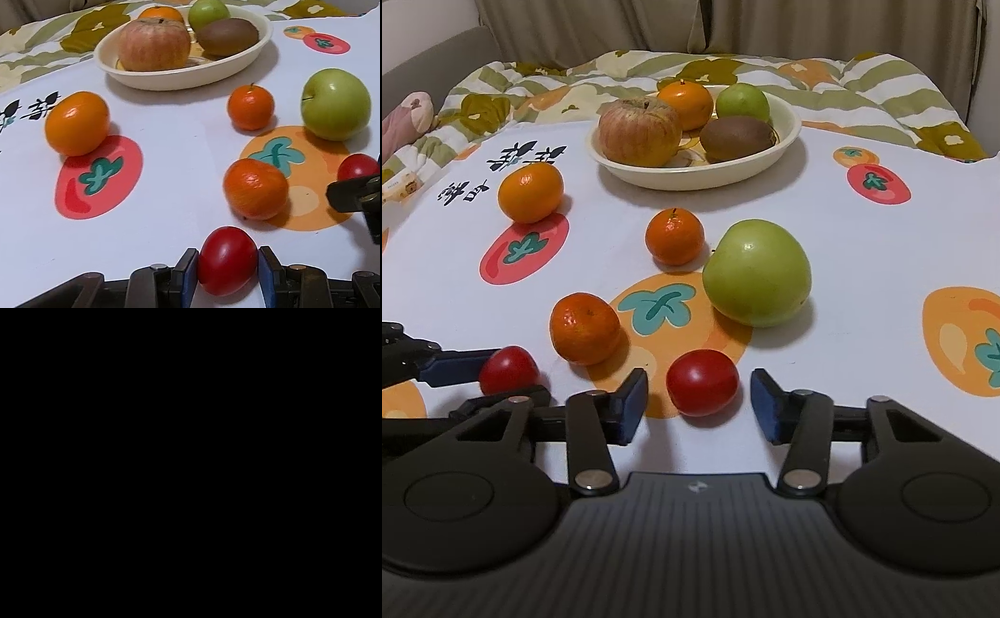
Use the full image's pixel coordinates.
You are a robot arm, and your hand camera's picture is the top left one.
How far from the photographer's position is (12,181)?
0.817ft

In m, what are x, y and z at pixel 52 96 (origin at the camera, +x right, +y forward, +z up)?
(-0.169, 0.344, 0.073)

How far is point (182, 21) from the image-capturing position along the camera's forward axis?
348 mm

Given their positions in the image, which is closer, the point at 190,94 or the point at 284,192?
the point at 284,192

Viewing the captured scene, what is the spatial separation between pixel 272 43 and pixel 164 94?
15.5 cm

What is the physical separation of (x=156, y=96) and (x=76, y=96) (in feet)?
0.27

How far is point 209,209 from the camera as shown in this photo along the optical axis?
0.20 metres

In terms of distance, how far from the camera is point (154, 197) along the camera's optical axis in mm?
209

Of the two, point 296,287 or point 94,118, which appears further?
point 94,118

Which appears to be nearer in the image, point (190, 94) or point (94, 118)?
point (94, 118)

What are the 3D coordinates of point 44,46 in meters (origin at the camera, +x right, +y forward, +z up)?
(-0.519, 0.945, 0.385)

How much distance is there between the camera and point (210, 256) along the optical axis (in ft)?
0.45

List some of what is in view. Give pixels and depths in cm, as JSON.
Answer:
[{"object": "red tomato", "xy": [226, 260], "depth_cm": 13.2}]

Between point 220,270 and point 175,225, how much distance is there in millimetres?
63

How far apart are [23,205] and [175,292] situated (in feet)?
0.60

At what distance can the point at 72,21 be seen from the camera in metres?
1.03

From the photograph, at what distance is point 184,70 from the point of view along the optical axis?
0.26 meters

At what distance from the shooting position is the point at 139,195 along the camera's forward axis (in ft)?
0.70
